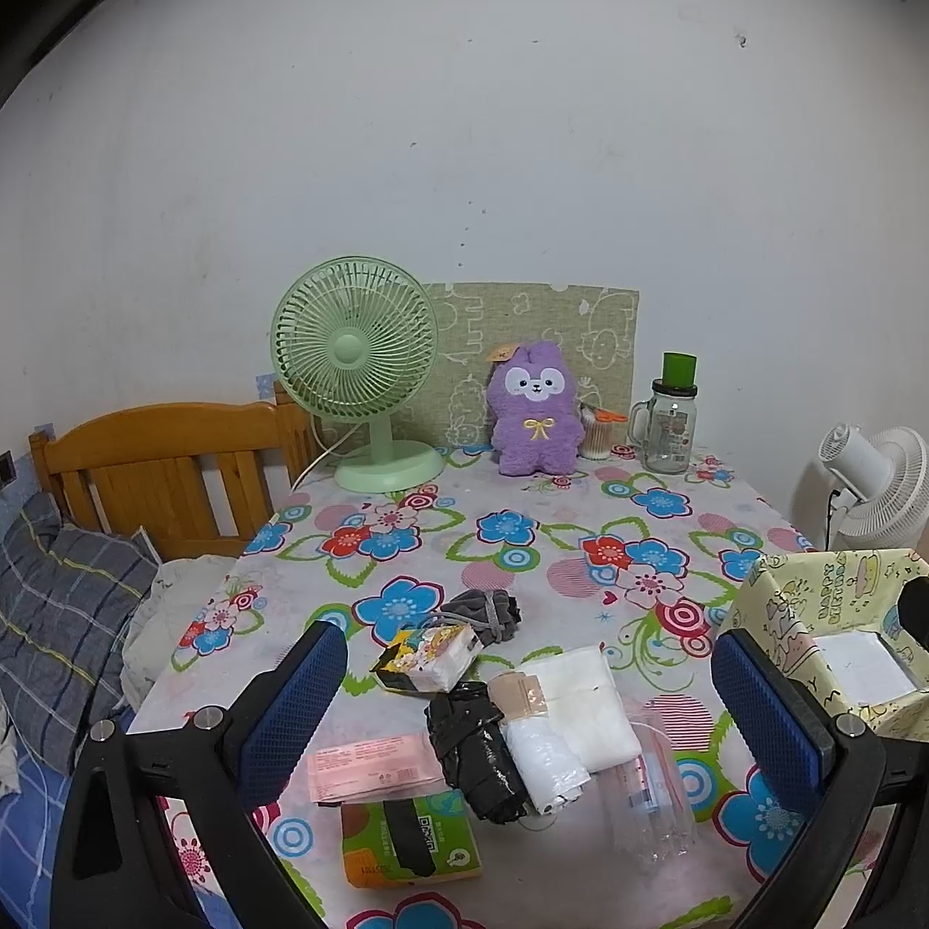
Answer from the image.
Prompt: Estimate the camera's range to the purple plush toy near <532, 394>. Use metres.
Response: 0.639 metres

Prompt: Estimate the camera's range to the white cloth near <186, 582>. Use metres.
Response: 0.511 metres

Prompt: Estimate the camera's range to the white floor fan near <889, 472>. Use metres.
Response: 0.653 metres

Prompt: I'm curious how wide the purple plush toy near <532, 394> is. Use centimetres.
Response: 12.4 centimetres

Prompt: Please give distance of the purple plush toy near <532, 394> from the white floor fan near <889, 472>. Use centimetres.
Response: 71.8 centimetres

